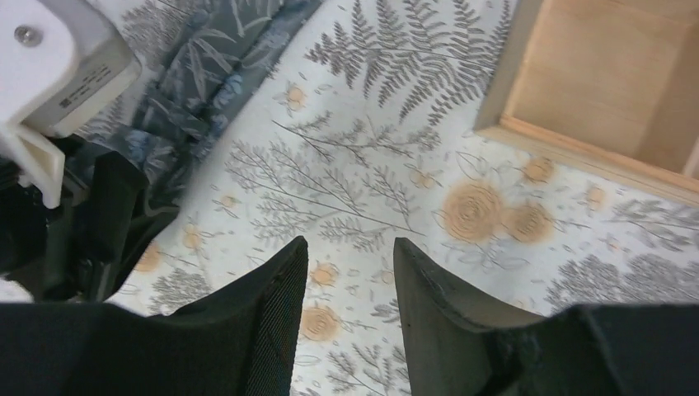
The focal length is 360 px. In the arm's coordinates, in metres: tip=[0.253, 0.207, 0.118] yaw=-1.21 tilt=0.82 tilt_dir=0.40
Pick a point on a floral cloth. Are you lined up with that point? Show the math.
Floral cloth: at (350, 164)
Where the gripper would land if it went straight down: (359, 218)
Offset right in the image ≈ -0.007 m
Offset up in the image ≈ 0.039 m
Image right, in the arm's axes = (cos(yaw), sin(yaw)) = (cos(-1.21), sin(-1.21)) = (0.353, -0.936)
Image up, in the arm's axes = (-sin(yaw), cos(yaw)) = (0.936, 0.353)
Move = offset right × image right + offset up × image up = -0.007 × (0.353, -0.936) + 0.039 × (0.936, 0.353) = (0.034, 0.020) m
New position = tip + move = (0.253, 0.207) + (0.034, 0.020) = (0.287, 0.227) m
Distance to move = √(0.034² + 0.020²) = 0.039 m
Lined up (within 0.02 m)? 0.039 ≥ 0.02, so no
